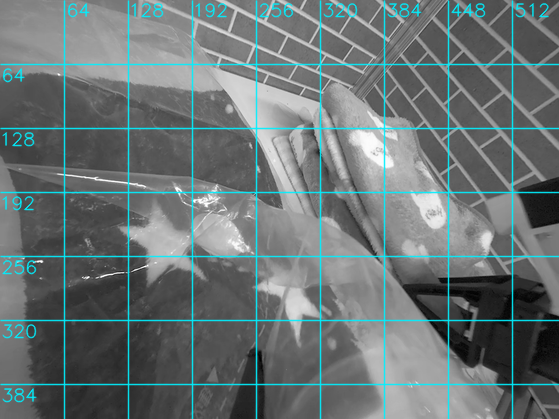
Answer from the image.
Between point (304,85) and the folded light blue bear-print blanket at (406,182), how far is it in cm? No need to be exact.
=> 41 centimetres.
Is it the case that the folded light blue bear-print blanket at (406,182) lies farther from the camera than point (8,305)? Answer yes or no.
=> Yes.
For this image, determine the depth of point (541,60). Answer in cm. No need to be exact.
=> 47 centimetres.
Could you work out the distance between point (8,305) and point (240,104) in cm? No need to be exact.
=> 40 centimetres.
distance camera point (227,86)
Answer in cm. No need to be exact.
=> 46 centimetres.
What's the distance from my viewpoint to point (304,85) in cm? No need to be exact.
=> 62 centimetres.
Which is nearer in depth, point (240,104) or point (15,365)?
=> Point (15,365).
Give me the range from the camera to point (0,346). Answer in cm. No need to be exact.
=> 14 centimetres.
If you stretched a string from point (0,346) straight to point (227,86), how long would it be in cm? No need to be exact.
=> 45 centimetres.
